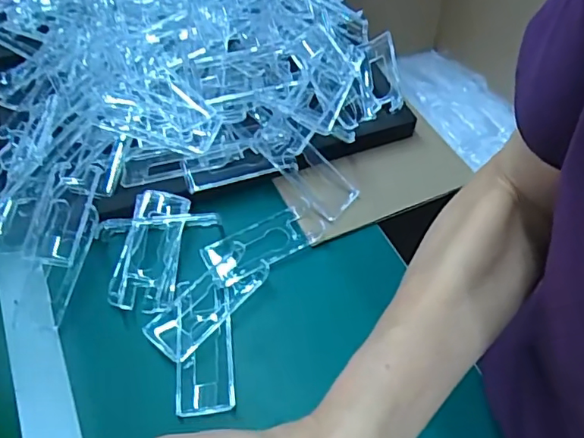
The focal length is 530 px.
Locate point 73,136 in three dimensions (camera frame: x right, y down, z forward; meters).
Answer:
(-0.219, -0.083, 0.535)

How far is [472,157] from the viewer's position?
3.075ft

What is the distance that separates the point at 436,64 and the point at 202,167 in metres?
0.767

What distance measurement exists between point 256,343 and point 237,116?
0.235 metres

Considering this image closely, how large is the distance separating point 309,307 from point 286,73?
26.2 centimetres

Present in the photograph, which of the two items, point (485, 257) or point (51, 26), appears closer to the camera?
point (485, 257)

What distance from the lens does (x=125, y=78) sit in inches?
21.15

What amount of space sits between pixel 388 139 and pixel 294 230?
15.0cm

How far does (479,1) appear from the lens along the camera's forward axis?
43.91 inches

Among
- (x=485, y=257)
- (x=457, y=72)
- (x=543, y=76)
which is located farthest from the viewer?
(x=457, y=72)

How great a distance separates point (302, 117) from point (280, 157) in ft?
0.169

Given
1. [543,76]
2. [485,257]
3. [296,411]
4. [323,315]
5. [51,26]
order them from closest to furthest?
[543,76], [485,257], [296,411], [323,315], [51,26]

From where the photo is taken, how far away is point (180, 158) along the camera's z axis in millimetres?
529

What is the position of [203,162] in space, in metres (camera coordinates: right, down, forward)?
(-0.086, -0.055, 0.522)

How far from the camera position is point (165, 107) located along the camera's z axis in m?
0.529

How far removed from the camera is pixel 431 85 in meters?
1.070

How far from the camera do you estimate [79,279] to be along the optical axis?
1.554 feet

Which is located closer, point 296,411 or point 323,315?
point 296,411

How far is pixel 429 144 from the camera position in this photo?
0.574m

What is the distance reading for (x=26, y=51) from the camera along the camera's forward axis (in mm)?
635

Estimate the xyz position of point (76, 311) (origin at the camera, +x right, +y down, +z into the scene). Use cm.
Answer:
(-18.6, 8.0, 46.0)

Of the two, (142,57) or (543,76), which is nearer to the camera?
(543,76)

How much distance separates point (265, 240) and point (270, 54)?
0.210 m
